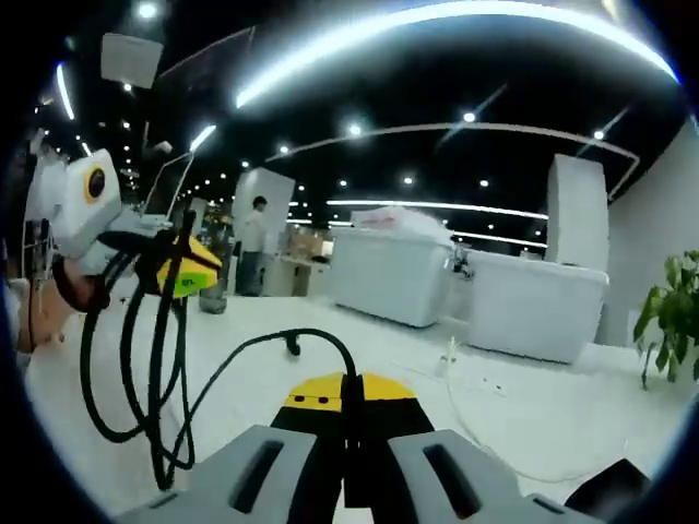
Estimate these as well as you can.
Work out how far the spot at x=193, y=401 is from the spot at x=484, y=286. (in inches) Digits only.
23.7
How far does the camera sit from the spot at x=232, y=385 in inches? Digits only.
8.7
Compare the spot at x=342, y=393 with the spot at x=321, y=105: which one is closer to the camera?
spot at x=342, y=393
